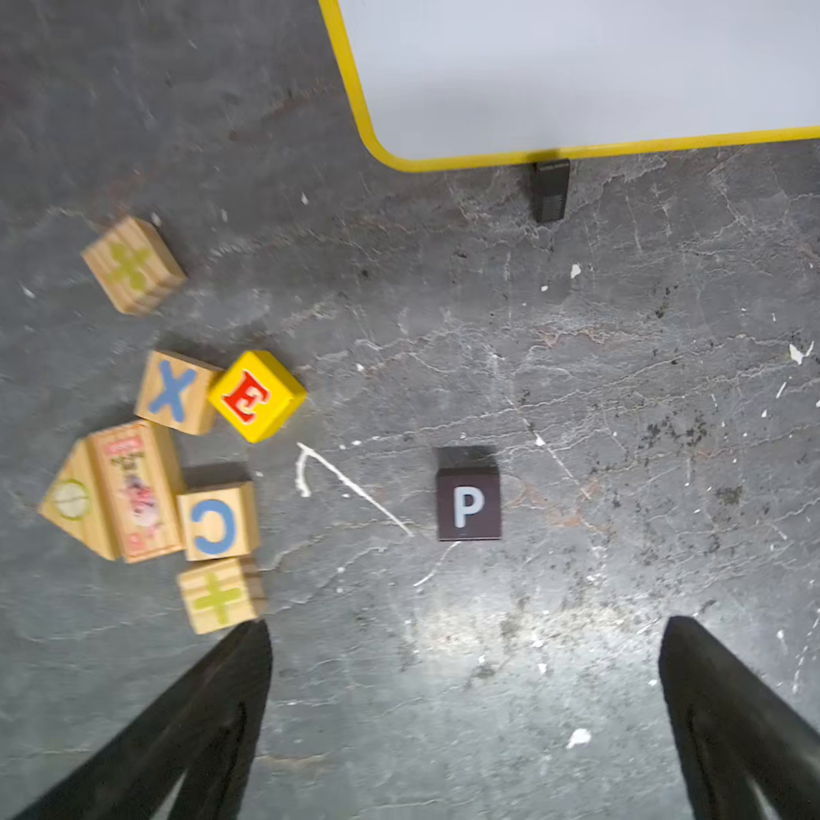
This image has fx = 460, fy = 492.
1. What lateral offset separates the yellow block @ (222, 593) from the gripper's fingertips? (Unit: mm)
Left by 114mm
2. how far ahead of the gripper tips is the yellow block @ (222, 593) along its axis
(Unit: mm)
91mm
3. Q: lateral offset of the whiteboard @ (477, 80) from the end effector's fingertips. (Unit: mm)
Right by 4mm
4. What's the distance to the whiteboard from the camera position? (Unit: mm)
165mm
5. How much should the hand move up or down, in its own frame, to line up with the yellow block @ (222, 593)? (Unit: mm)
Down by 89mm
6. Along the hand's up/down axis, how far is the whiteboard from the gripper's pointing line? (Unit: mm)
Up by 106mm
